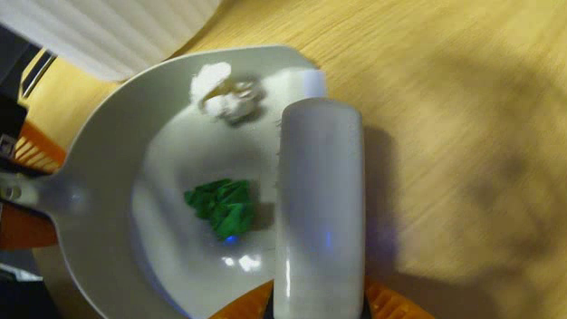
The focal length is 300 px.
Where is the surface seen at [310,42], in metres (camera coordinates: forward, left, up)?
(0.206, -0.019, 0.102)

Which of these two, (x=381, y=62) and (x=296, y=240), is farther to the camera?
(x=381, y=62)

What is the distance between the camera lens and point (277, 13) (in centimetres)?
22.2

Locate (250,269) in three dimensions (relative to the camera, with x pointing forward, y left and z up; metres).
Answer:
(0.171, 0.022, -0.079)

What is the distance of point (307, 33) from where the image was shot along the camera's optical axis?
20.8cm

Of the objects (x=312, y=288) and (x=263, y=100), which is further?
(x=263, y=100)

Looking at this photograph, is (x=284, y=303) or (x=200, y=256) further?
(x=200, y=256)

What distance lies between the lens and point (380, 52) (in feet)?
0.632

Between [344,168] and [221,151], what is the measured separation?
0.354ft

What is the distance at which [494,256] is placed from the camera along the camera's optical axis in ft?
0.472

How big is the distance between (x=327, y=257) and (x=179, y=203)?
131 millimetres

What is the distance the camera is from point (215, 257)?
179 millimetres

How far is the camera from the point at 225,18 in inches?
9.21

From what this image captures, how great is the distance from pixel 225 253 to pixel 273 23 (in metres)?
0.205

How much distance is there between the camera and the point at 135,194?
0.685 feet

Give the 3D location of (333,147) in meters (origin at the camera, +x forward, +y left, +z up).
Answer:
(0.111, -0.019, 0.005)

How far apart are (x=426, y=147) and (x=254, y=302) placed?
0.474 ft

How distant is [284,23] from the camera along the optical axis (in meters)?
0.217

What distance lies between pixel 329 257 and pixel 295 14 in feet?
0.701

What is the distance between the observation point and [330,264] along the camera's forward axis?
0.325 ft

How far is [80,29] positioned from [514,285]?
0.358 metres
